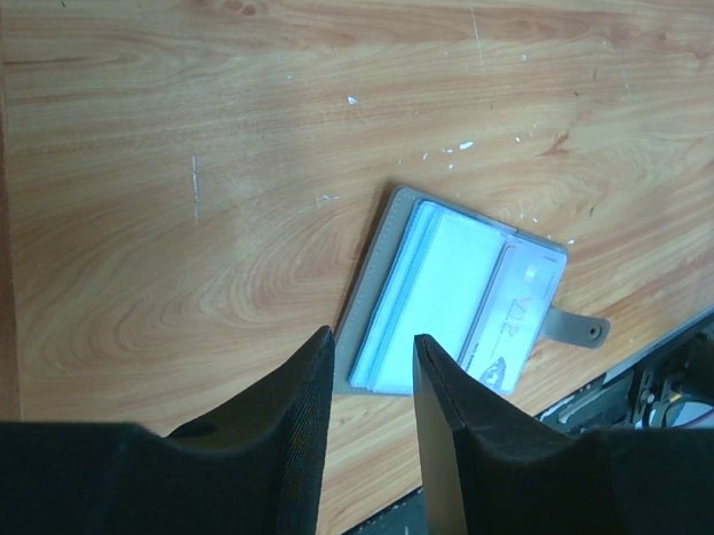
Query: Tell me the distance from the camera to the spot at 437,418.
Result: 8.4 cm.
Query: Tell me the distance from the camera to the spot at 267,81.
Result: 17.8 cm.
Query: Tell me the distance from the camera to the spot at 628,288.
Result: 39.0 cm.
Query: Tell me the distance from the camera to the spot at 309,209.
Result: 20.4 cm.
Query: Tell me the distance from the camera to the spot at 299,178.
Result: 19.7 cm.
Query: Tell me the distance from the camera to the spot at 271,105.
Result: 18.2 cm.
Query: Tell me the distance from the camera to the spot at 198,432.
Result: It's roughly 7.1 cm from the lens.
Query: The spot at 271,105 from the spot at 299,178, distance?
Result: 3.0 cm
